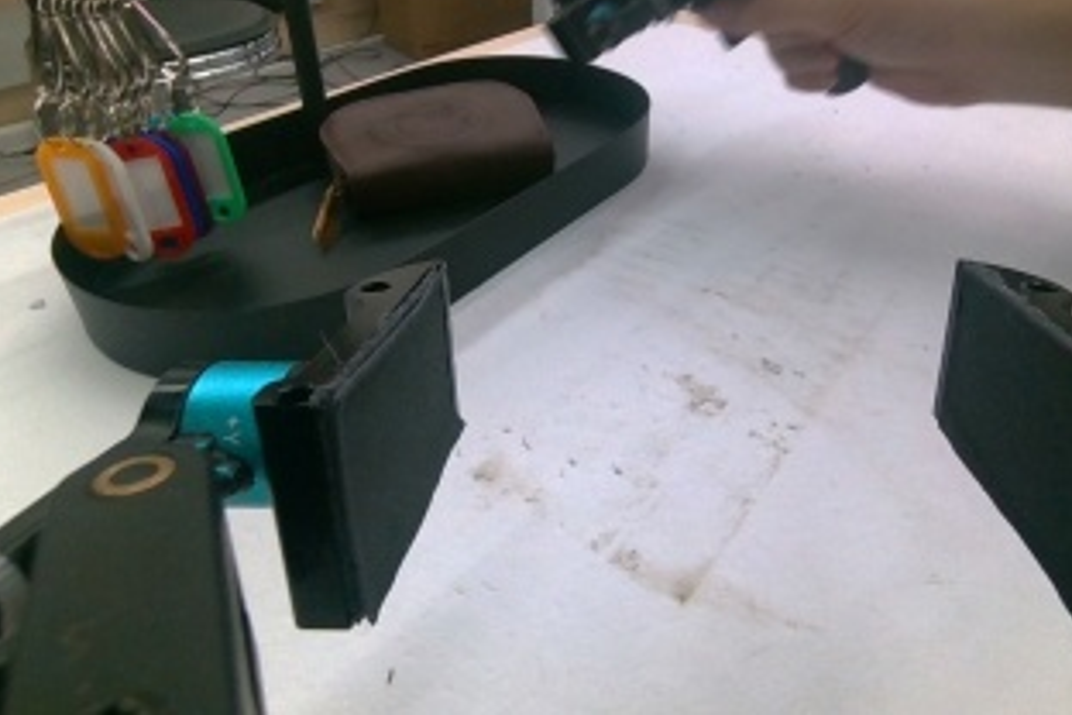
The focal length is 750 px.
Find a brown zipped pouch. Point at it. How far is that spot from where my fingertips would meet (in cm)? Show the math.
Where the fingertips would meet: pixel (696, 351), depth ~ 11.4 cm
Brown zipped pouch: pixel (438, 142), depth ~ 35.3 cm
Ahead = object depth - fingertip depth = 35.3 - 11.4 = 23.9 cm
Right of the fingertips ~ -10.2 cm
Down from the fingertips ~ -8.3 cm
Total distance = sqrt(ahead**2 + right**2 + down**2) = sqrt(23.9**2 + (-10.2)**2 + (-8.3)**2) = 27.3 cm
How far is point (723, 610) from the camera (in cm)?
18.9
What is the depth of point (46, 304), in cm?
29.1
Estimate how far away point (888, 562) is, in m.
0.201
